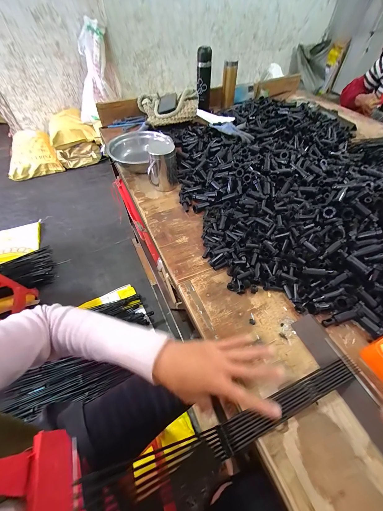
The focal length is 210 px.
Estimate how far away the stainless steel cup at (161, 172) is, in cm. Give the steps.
Endpoints: (174, 147), (161, 192)
Actual size ≈ 13.9 cm
Size in the image = √((174 - 161)² + (192 - 147)²) = 47 px
Depth = focal length · actual size / size in the image = 210 · 13.9 / 47 = 62.1 cm
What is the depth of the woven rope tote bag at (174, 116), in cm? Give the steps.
Endpoints: (138, 107), (198, 99)
Actual size ≈ 26.3 cm
Size in the image = √((198 - 138)² + (107 - 99)²) = 61 px
Depth = focal length · actual size / size in the image = 210 · 26.3 / 61 = 90.5 cm
